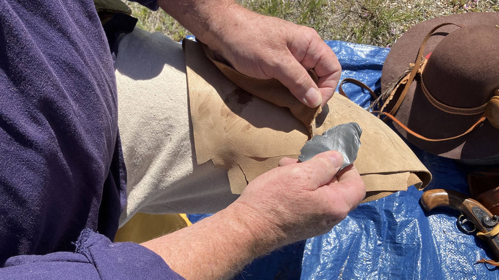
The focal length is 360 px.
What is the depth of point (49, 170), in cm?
31.4
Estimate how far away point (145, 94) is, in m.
0.392
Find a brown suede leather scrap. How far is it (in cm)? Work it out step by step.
Pixel: (281, 133)
Opposite edges: (189, 101), (429, 173)
Apparent span = √((429 − 189)² + (173 − 101)²) = 251 px
True span ≈ 28.3 cm
Distance = focal length × true span ÷ apparent span = 360 × 28.3 ÷ 251 = 40.6 cm
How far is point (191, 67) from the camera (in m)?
0.416
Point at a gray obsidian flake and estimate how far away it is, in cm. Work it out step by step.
Pixel: (335, 142)
Opposite edges: (300, 151), (360, 137)
Apparent span = √((360 − 300)² + (151 − 137)²) = 62 px
True span ≈ 6.6 cm
Distance = focal length × true span ÷ apparent span = 360 × 6.6 ÷ 62 = 38.3 cm
